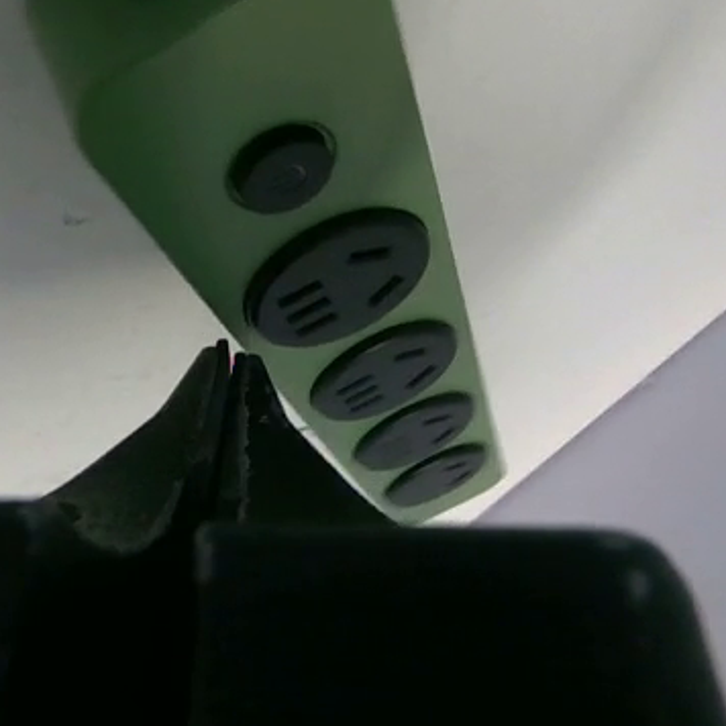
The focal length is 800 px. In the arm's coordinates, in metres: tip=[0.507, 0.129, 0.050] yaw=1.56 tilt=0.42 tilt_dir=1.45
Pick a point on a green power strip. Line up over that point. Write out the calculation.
Green power strip: at (243, 105)
Spot straight below the gripper: (174, 238)
Offset right in the picture ~ 0.004 m
Offset up in the picture ~ 0.060 m
Picture right, in the arm's axes = (cos(yaw), sin(yaw)) = (cos(1.56), sin(1.56)) = (0.011, 1.000)
Picture up, in the arm's axes = (-sin(yaw), cos(yaw)) = (-1.000, 0.011)
Move = offset right * picture right + offset up * picture up = 0.004 * (0.011, 1.000) + 0.060 * (-1.000, 0.011) = (-0.060, 0.005) m
New position = tip + move = (0.507, 0.129) + (-0.060, 0.005) = (0.447, 0.134) m
Length of the move = sqrt((-0.060)**2 + 0.005**2) = 0.060 m
Lined up before the move (within 0.02 m)? 0.060 >= 0.02, so no
